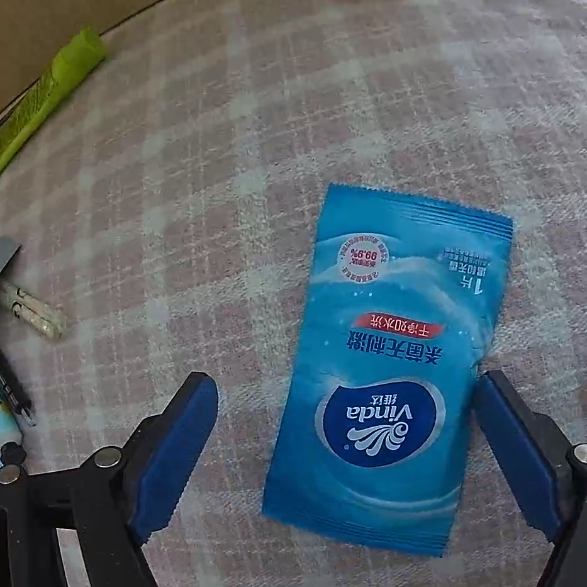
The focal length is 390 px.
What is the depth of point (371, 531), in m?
0.108
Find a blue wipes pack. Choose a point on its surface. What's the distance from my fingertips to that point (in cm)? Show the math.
Where the fingertips would meet: pixel (346, 371), depth ≈ 13.1 cm
Blue wipes pack: pixel (406, 290), depth ≈ 12.5 cm
Forward = object depth − fingertip depth = 12.5 − 13.1 = -0.6 cm
Right of the fingertips ≈ 1.9 cm
Down from the fingertips ≈ -2.8 cm
Total distance = √(forward² + right² + down²) = √((-0.6)² + 1.9² + (-2.8)²) = 3.4 cm
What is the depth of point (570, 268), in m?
0.132
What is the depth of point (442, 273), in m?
0.124
